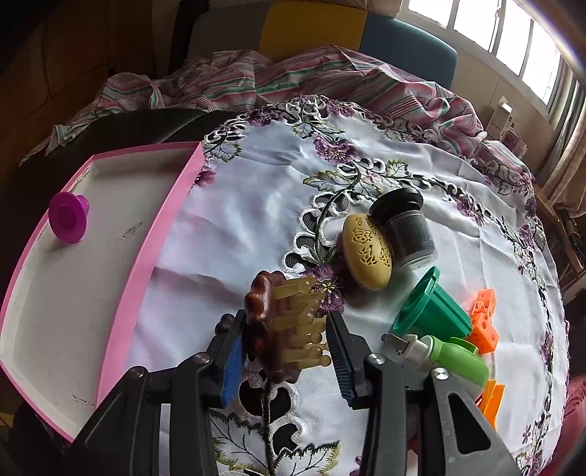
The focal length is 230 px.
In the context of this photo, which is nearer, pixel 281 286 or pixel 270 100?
pixel 281 286

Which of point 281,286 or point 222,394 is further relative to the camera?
point 281,286

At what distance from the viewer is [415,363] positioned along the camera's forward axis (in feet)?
0.375

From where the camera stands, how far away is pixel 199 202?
0.208m

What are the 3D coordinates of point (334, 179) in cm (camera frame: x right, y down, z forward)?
(5.5, -9.0, 25.0)

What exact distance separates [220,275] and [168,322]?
5.4cm

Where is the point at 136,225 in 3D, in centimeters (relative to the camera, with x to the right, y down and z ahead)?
(-14.5, -3.0, 17.8)

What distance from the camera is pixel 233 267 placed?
0.172 metres

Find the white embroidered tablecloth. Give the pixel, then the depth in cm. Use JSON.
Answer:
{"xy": [256, 204], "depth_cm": 21.4}

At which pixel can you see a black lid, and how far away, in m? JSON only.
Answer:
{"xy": [395, 203], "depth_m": 0.178}

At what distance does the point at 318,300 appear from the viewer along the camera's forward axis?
108 mm

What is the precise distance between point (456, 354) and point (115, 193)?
0.354 m

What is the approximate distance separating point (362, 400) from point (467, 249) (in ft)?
0.860

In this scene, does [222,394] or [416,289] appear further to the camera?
[416,289]

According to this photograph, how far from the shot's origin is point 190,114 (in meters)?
0.352

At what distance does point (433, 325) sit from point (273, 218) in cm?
16.6

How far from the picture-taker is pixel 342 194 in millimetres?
236

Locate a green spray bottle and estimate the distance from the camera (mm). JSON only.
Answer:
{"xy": [454, 355], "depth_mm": 102}

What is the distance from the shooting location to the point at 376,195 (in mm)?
246

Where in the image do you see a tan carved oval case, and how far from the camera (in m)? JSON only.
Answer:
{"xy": [368, 252], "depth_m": 0.168}

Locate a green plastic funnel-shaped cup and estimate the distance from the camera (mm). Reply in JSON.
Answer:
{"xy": [428, 311], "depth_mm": 140}

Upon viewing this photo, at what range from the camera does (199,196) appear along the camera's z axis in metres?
0.212

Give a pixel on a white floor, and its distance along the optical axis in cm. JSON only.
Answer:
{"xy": [104, 268], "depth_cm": 14.9}
